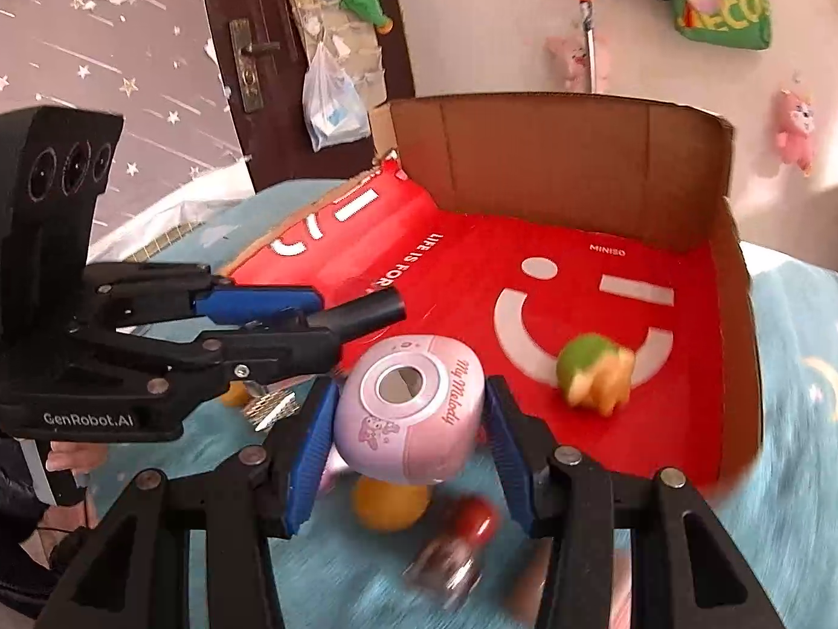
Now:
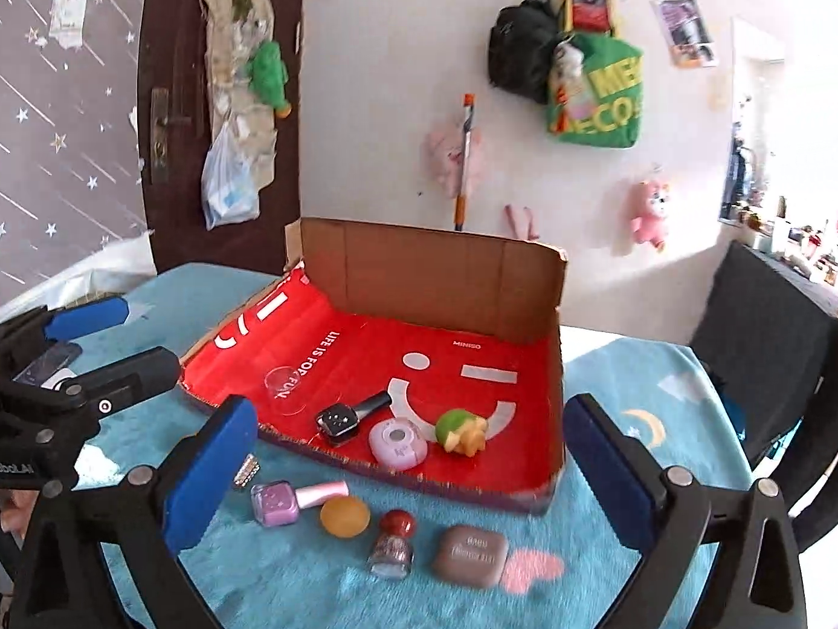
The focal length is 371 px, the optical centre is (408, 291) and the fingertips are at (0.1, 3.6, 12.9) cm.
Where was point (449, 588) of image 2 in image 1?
out of view
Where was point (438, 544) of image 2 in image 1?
[524, 565]
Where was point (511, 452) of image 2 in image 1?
[667, 409]
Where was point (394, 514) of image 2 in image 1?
[468, 506]
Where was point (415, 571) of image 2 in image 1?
[476, 599]
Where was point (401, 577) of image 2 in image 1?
[451, 604]
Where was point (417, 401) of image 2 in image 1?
[535, 321]
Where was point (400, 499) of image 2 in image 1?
[489, 480]
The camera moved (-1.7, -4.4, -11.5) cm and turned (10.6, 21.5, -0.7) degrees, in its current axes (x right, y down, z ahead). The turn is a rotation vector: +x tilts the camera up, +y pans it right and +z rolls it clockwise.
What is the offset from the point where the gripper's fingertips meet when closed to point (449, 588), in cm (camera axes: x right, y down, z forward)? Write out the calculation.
Match in image 1: out of view, so can't triangulate
Depth by eye ≈ 19.9 cm
Right of the camera ≈ 2.8 cm
Down from the camera ≈ 21.0 cm
From the fingertips = (right, down, depth) - fingertips = (2.8, 21.0, 19.9) - (0.1, 3.6, 12.9) = (2.7, 17.4, 7.0) cm
Between the fingers? no
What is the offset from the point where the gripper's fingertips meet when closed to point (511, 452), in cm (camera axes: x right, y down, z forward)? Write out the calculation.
Match in image 1: (667, 409)
Lens distortion: too large to triangulate
Depth by eye ≈ 31.6 cm
Right of the camera ≈ 9.6 cm
Down from the camera ≈ 15.1 cm
From the fingertips = (right, down, depth) - fingertips = (9.6, 15.1, 31.6) - (0.1, 3.6, 12.9) = (9.5, 11.5, 18.7) cm
Between the fingers? no
